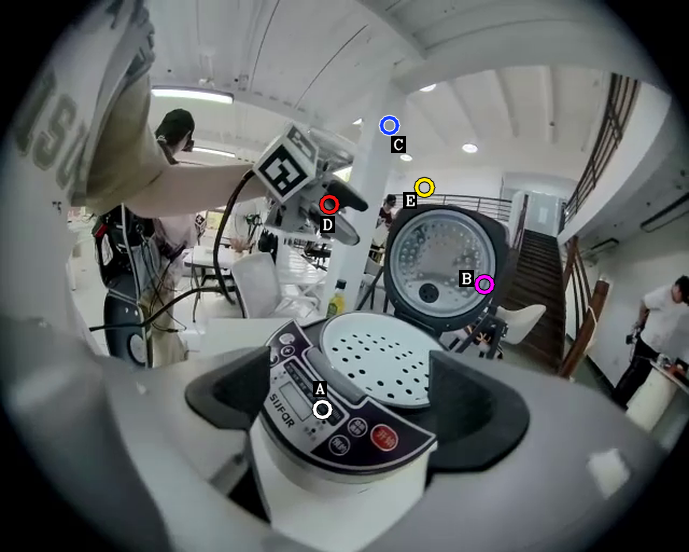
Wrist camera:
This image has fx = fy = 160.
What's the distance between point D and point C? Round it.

~145 cm

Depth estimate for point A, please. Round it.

~11 cm

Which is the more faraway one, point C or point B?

Point C

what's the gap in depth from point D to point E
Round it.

~577 cm

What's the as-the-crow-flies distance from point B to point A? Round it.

~35 cm

